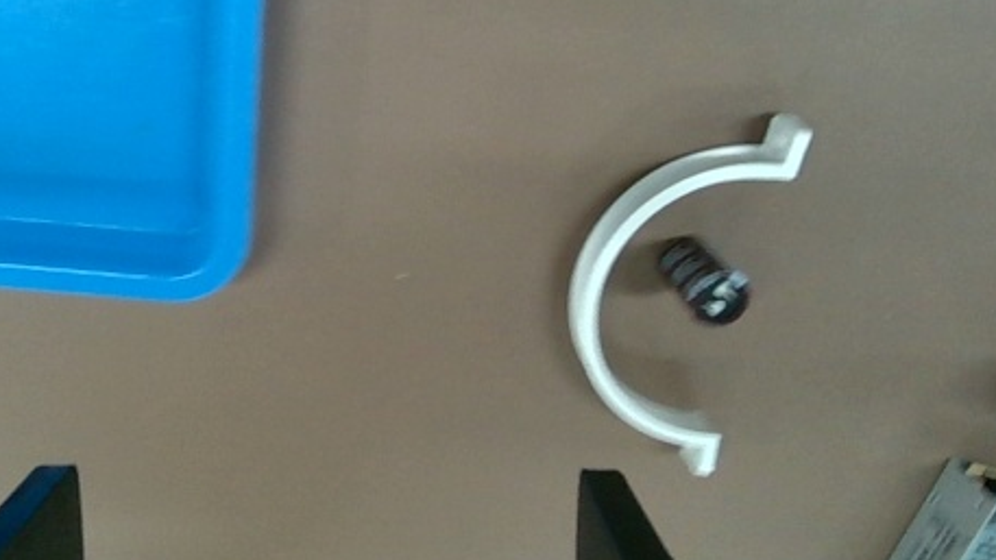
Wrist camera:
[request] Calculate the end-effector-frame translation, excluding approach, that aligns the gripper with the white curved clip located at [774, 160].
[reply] 20 centimetres to the right, 6 centimetres up.
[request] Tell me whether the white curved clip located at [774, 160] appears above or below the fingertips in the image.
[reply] Above.
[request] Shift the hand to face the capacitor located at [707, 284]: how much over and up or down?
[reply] 16 centimetres to the right, 0 centimetres up.
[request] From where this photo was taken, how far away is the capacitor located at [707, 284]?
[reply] 39 centimetres.
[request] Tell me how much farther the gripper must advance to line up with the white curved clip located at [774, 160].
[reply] 25 centimetres.
